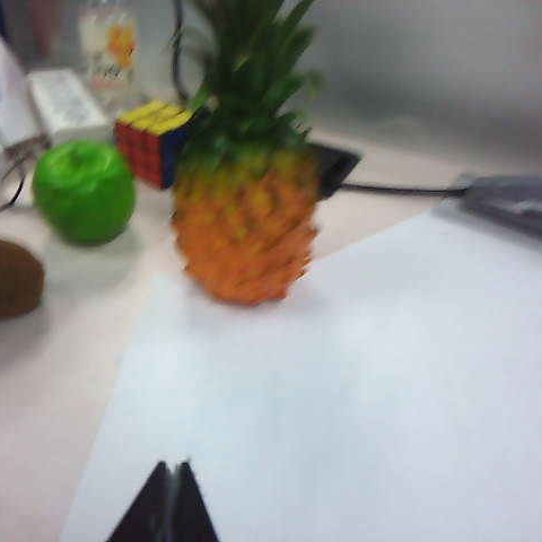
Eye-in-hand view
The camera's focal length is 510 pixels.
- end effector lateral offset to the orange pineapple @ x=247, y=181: 2.0cm to the right.
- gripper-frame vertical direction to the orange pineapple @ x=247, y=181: Down.
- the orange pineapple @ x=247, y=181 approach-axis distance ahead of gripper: 21.9cm.
